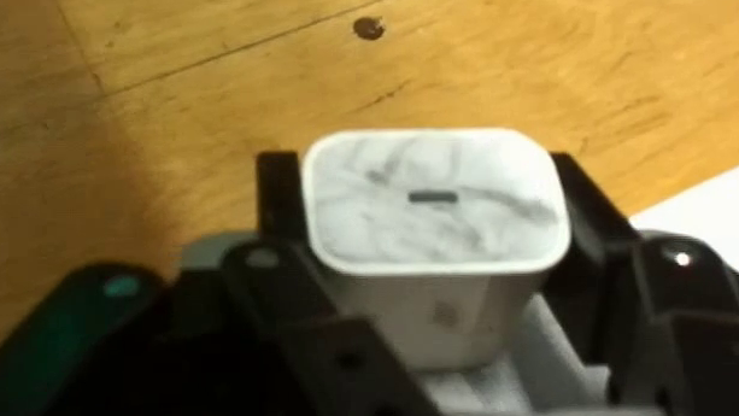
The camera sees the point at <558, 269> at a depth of 16 centimetres.
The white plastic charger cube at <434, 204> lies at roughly 15 centimetres from the camera.
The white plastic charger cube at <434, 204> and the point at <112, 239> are 10 centimetres apart.
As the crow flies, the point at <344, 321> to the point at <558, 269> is 7 centimetres.
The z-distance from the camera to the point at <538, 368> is 17 centimetres.
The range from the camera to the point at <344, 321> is 11 centimetres.
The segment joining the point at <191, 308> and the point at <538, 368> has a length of 8 centimetres.
